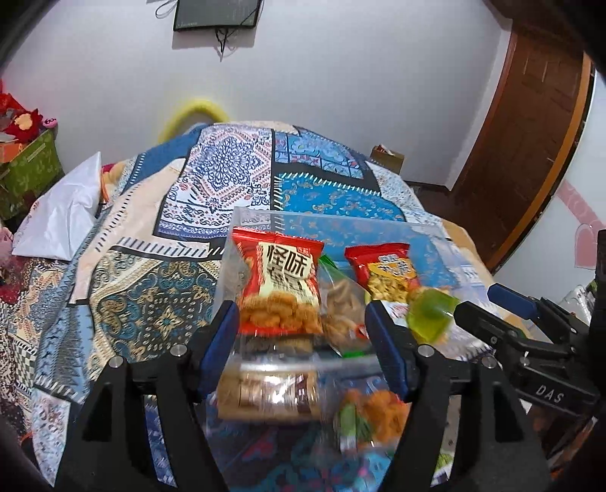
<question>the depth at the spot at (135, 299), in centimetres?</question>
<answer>Around 21.7cm.</answer>
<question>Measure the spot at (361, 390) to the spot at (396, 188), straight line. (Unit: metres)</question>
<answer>I get 0.437m.</answer>
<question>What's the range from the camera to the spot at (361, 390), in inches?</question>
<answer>7.2in, roughly.</answer>
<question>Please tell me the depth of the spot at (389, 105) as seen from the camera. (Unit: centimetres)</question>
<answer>It's 122.9cm away.</answer>
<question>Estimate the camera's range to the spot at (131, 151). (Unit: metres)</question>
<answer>0.984m.</answer>
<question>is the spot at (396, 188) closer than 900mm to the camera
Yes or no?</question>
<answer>Yes.</answer>
